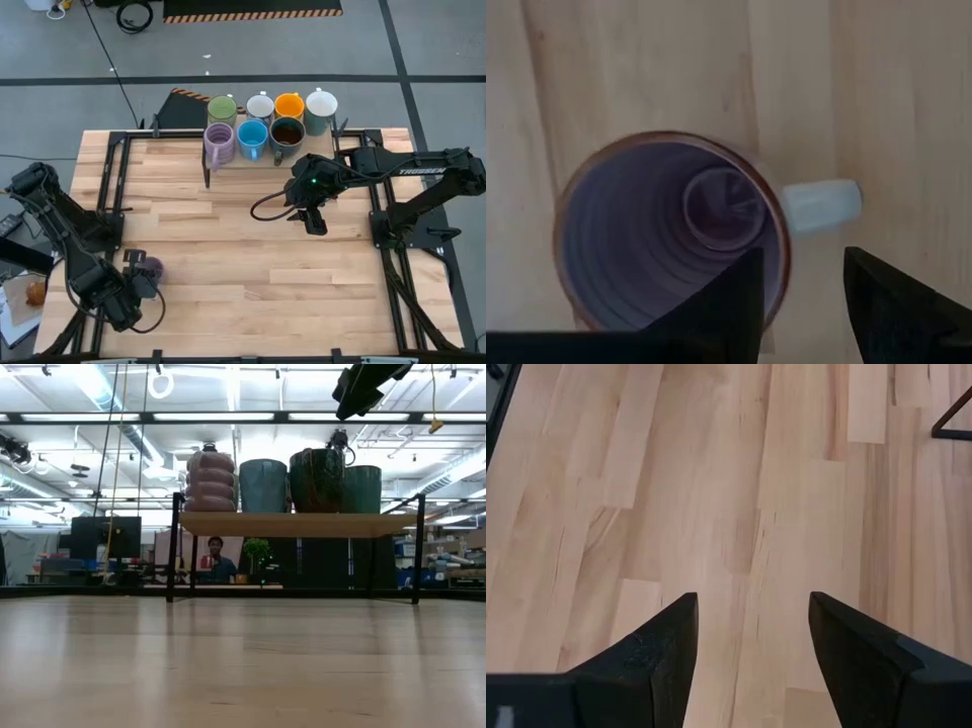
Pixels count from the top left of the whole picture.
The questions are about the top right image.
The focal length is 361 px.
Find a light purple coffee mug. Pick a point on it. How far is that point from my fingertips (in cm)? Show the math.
Where the fingertips would meet: pixel (808, 266), depth ≈ 11.0 cm
Light purple coffee mug: pixel (668, 240), depth ≈ 19.6 cm
Ahead = object depth - fingertip depth = 19.6 - 11.0 = 8.6 cm
Right of the fingertips ≈ -6.9 cm
Down from the fingertips ≈ 0.1 cm
Distance = √(ahead² + right² + down²) = √(8.6² + (-6.9)² + 0.1²) = 11.0 cm
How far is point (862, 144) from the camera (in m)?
0.215
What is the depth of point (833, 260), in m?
0.227
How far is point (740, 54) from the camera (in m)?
0.212
